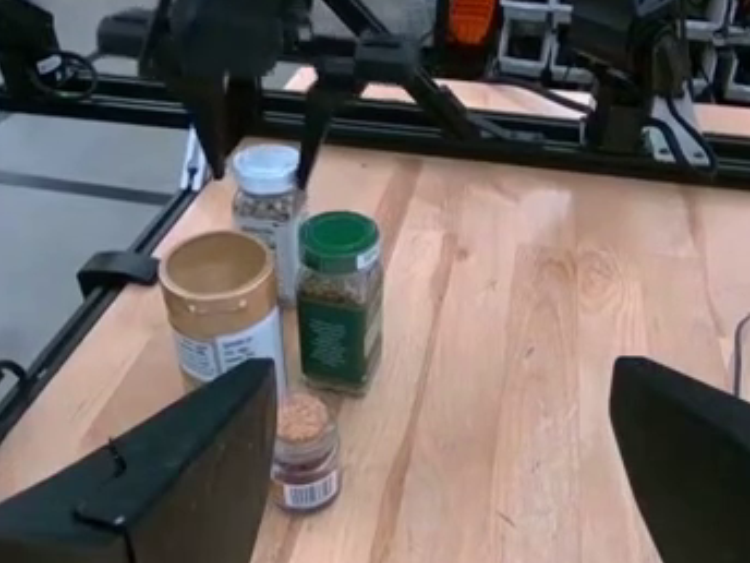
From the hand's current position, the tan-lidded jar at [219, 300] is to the left.
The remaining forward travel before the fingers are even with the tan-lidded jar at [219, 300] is 8.6 in.
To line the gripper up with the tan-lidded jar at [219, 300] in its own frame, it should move 3.4 in to the left and 3.2 in down.
